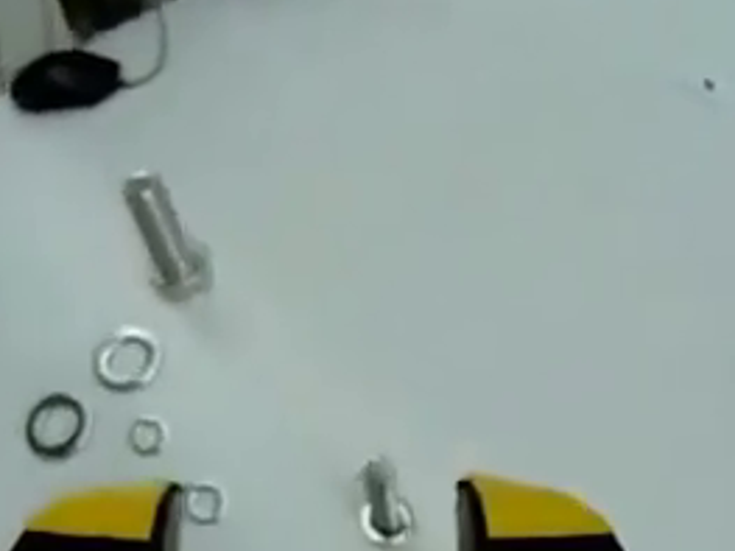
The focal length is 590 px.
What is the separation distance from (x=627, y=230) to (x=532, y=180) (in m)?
0.06

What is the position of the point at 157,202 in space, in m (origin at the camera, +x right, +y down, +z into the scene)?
(-0.094, -0.032, 0.255)

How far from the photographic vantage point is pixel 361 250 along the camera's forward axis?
0.31m

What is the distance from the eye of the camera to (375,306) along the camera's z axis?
284mm

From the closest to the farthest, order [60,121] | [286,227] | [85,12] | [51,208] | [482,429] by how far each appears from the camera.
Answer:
[482,429] → [286,227] → [51,208] → [60,121] → [85,12]

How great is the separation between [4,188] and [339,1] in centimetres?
34.1

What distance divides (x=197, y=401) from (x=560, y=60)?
351 millimetres

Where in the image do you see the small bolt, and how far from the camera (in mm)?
[384, 502], 190 mm

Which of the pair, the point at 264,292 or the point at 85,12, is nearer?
the point at 264,292

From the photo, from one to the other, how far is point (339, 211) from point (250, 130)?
107 mm

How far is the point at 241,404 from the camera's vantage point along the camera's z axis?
0.25 meters

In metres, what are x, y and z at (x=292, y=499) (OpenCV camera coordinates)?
(-0.028, 0.090, 0.225)

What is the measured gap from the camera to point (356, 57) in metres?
0.44

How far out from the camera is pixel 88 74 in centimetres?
42.8

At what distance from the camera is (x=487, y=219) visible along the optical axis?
1.031ft

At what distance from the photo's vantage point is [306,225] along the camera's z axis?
12.72 inches

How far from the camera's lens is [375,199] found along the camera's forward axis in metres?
0.33
